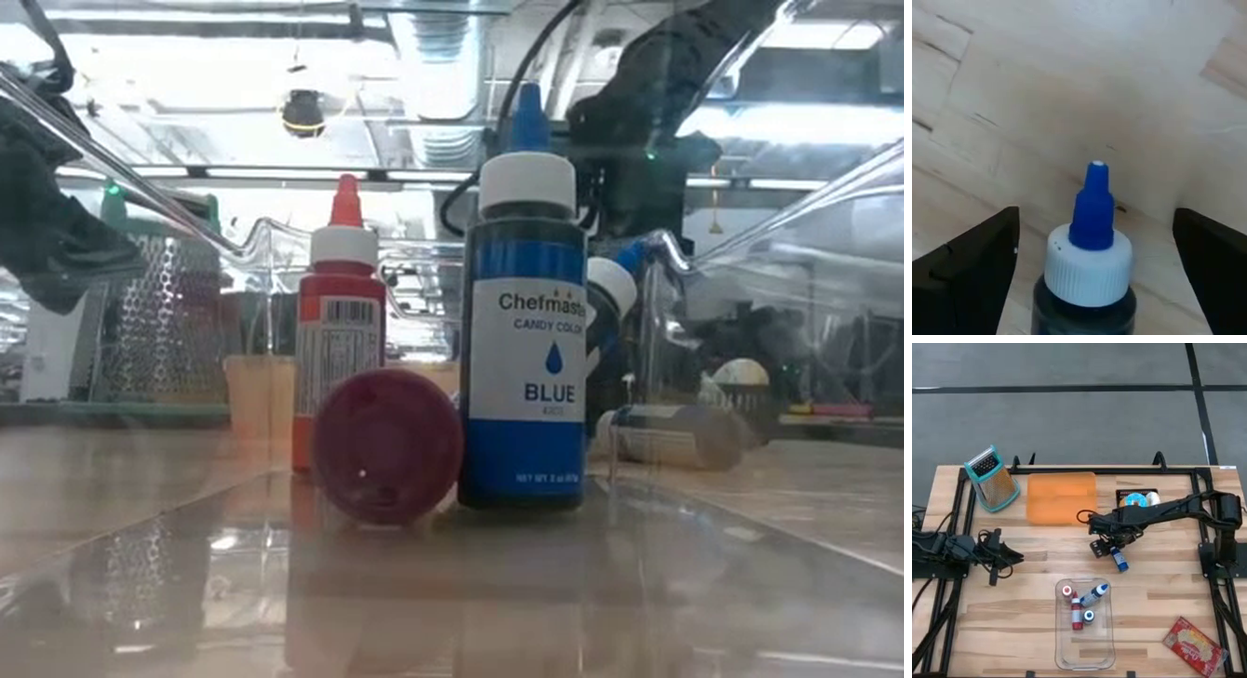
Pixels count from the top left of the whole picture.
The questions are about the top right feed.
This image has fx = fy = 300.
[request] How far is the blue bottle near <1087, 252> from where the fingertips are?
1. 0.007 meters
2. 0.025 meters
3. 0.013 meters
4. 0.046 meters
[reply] 2.
